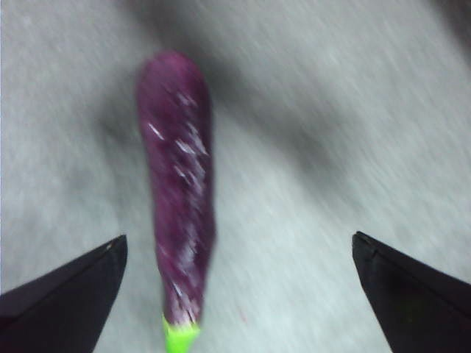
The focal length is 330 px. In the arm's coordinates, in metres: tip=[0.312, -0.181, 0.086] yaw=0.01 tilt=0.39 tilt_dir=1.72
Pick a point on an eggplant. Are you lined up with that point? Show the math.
Eggplant: pixel (180, 213)
Going straight down, the gripper lands at: (248, 222)
Offset right in the picture ≈ -0.035 m
Offset up in the picture ≈ 0.008 m
Picture right, in the arm's axes = (cos(yaw), sin(yaw)) = (cos(0.01), sin(0.01)) = (1.000, 0.010)
Picture up, in the arm's axes = (-sin(yaw), cos(yaw)) = (-0.010, 1.000)
Move = offset right × picture right + offset up × picture up = -0.035 × (1.000, 0.010) + 0.008 × (-0.010, 1.000) = (-0.035, 0.008) m
Goal = tip + move = (0.312, -0.181) + (-0.035, 0.008) = (0.277, -0.173) m
Length of the move = √((-0.035)² + 0.008²) = 0.036 m
Lined up (within 0.02 m)? 0.036 ≥ 0.02, so no
